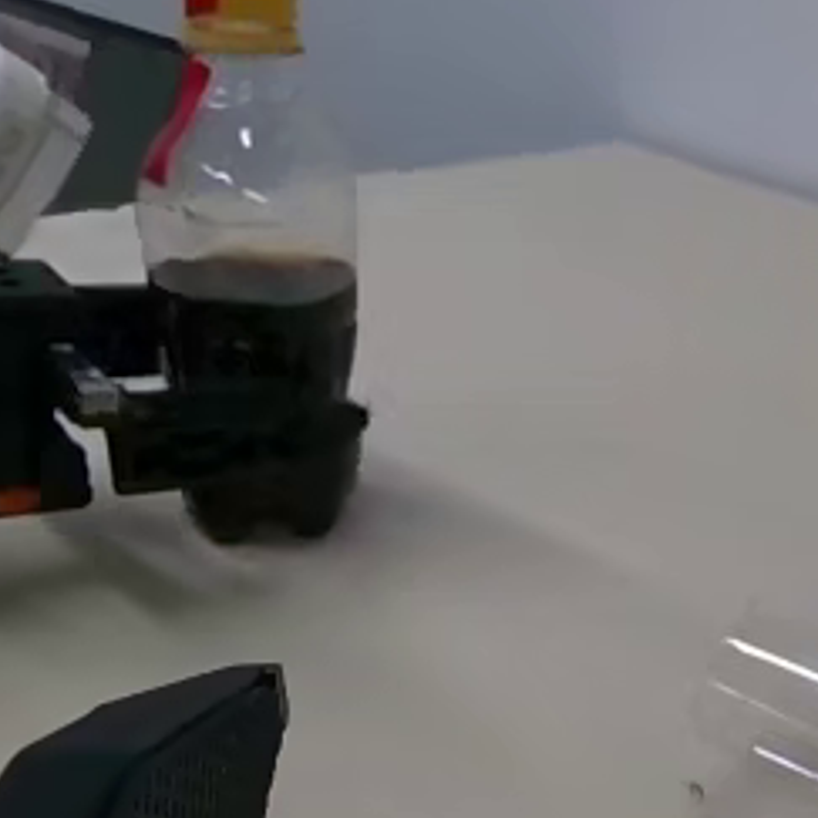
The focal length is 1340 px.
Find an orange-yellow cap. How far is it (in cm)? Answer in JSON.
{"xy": [244, 5], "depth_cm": 35.6}
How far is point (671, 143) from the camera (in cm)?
87.0
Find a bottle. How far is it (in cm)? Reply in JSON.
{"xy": [250, 193], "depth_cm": 36.1}
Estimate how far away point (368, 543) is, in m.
0.411
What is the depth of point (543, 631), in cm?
37.4
